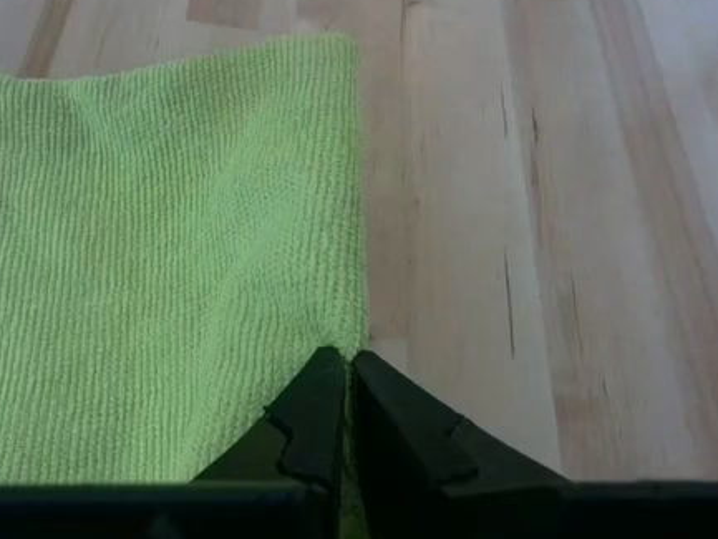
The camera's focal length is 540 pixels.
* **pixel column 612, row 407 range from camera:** 174 millimetres
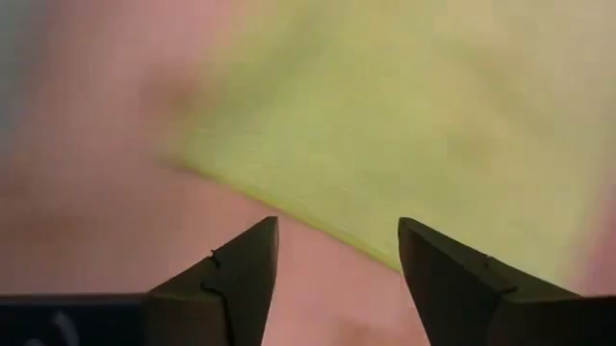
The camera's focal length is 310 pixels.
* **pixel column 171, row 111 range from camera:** 141 millimetres
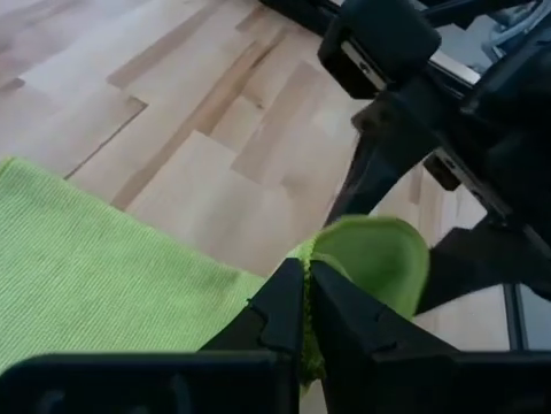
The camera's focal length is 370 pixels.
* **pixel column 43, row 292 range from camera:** 201 millimetres
